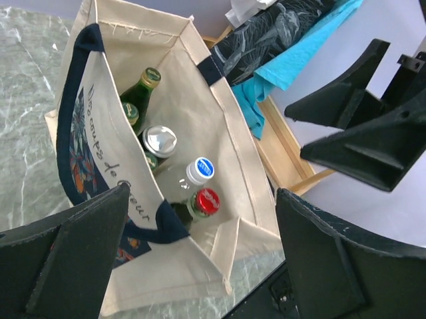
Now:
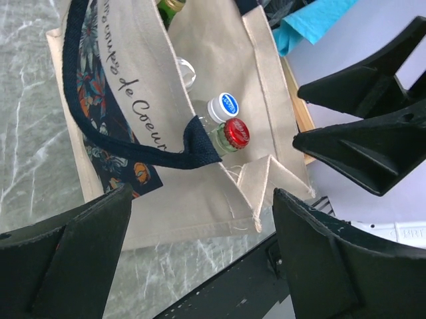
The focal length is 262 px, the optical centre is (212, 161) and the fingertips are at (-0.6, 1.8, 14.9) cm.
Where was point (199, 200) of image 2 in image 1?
[181, 264]
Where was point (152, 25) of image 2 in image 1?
[123, 126]
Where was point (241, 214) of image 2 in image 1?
[214, 277]
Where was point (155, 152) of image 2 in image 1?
[136, 229]
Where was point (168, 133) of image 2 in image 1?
[148, 207]
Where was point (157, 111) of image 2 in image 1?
[137, 190]
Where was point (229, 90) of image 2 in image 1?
[207, 149]
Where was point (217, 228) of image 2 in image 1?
[198, 290]
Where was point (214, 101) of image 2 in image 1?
[191, 166]
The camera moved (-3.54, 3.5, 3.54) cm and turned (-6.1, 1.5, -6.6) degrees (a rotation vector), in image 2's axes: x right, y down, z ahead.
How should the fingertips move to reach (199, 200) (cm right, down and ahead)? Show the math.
Same point in image 1: (181, 264)
Lens distortion: small
Without the rotation = (181, 264) rotated by (6.1, -1.5, 6.6) degrees = (165, 229)
Parallax in x = 165 - 199 = -34 px
Pixels from centre = 165 - 212 = -47 px
Depth = (focal length * move right - pixels from centre * move ahead) / parallax = (262 * (-3.54) - (-47) * 3.54) / (-34) = (-927.48 - (-166.38)) / (-34) = -761.1 / (-34) = 22.4 cm
Right of the camera = (x - centre x) * depth / focal length = (199 - 212) * 22.4 / 262 = -1.1 cm
Down from the camera = (y - centre y) * depth / focal length = (200 - 161) * 22.4 / 262 = 3.3 cm
From the fingertips = (right, down, depth) - fingertips = (-1.1, 3.3, 22.4) - (-0.6, 1.8, 14.9) = (-0.5, 1.5, 7.5) cm
Between the fingers? no
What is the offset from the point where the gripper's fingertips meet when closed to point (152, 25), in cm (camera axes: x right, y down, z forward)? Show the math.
Same point in image 1: (123, 126)
Lens distortion: small
Without the rotation = (123, 126) rotated by (6.1, -1.5, 6.6) degrees = (120, 86)
Parallax in y = 86 - 25 = 61 px
Pixels from centre = 86 - 161 = -75 px
Depth = (focal length * move down - pixels from centre * move ahead) / parallax = (262 * 3.5 - (-75) * 3.54) / 61 = (917 - (-265.5)) / 61 = 1182.5 / 61 = 19.4 cm
Right of the camera = (x - centre x) * depth / focal length = (152 - 212) * 19.4 / 262 = -4.4 cm
Down from the camera = (y - centre y) * depth / focal length = (25 - 161) * 19.4 / 262 = -10.1 cm
From the fingertips = (right, down, depth) - fingertips = (-4.4, -10.1, 19.4) - (-0.6, 1.8, 14.9) = (-3.8, -11.9, 4.5) cm
Between the fingers? no
